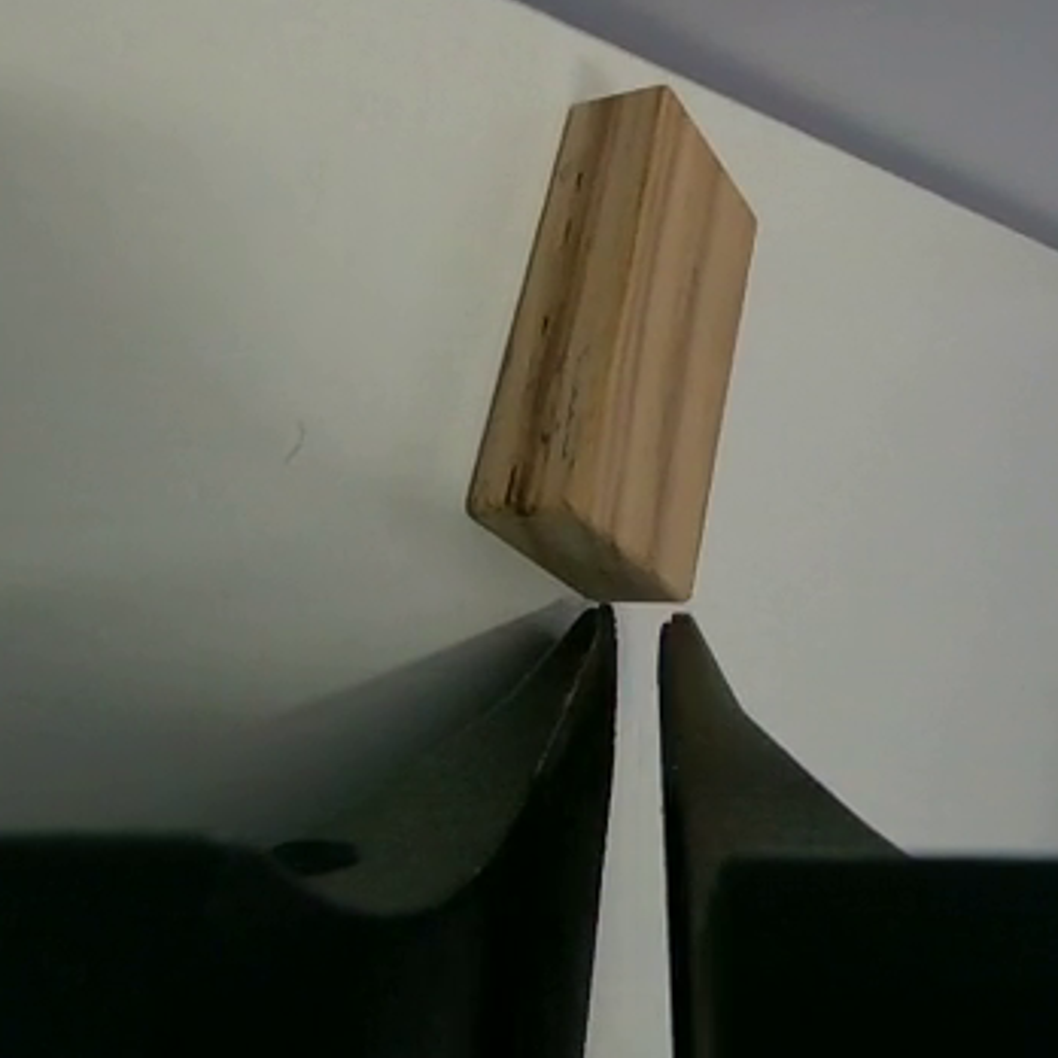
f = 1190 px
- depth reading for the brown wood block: 137 mm
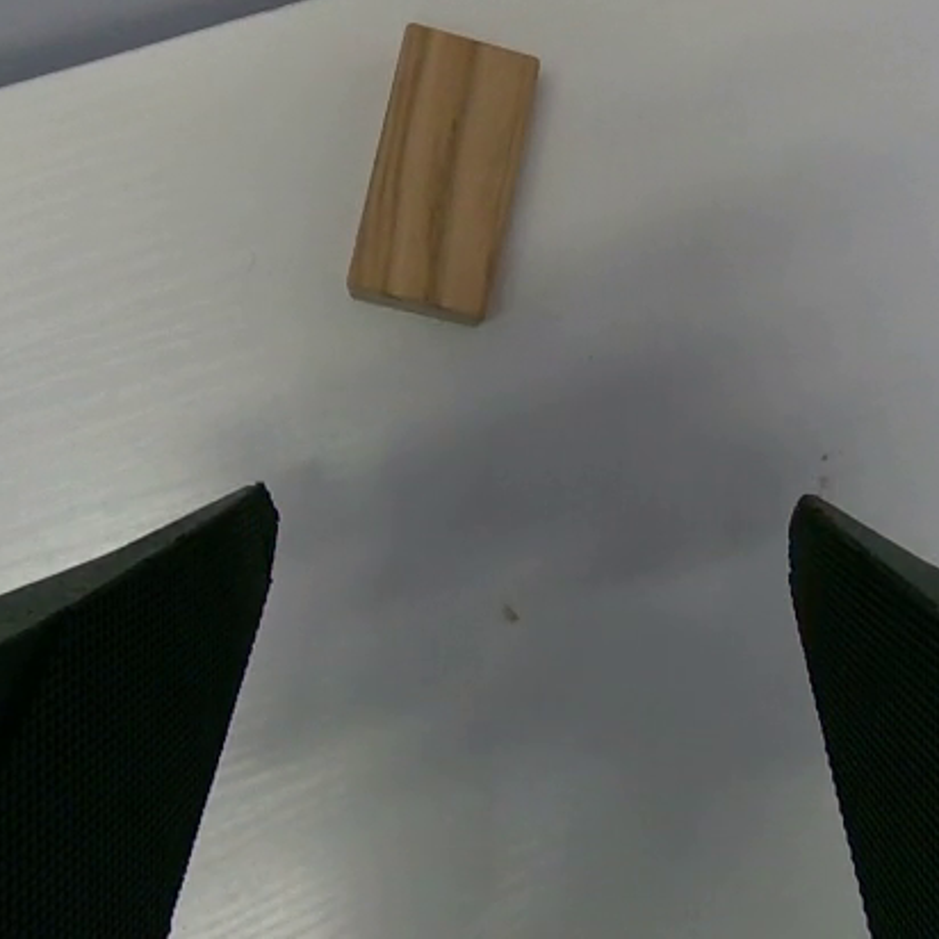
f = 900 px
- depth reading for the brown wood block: 192 mm
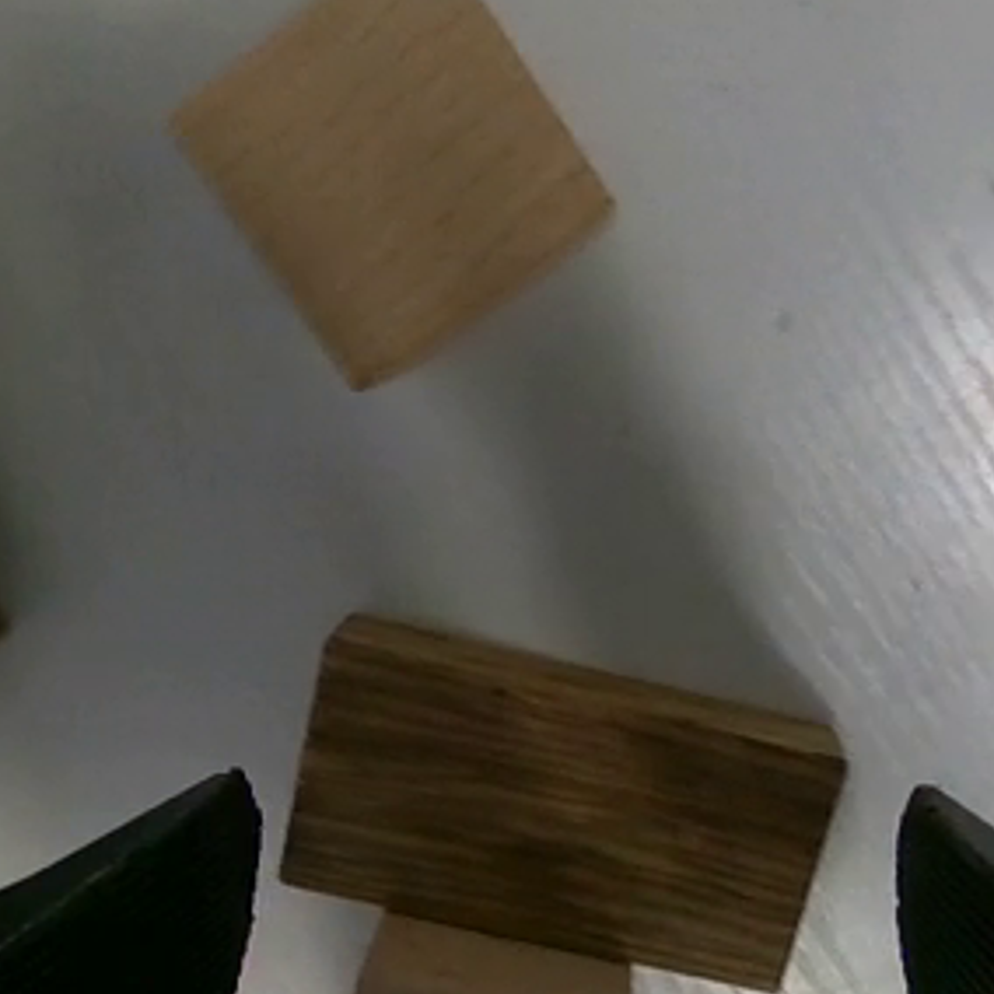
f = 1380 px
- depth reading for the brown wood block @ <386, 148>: 121 mm
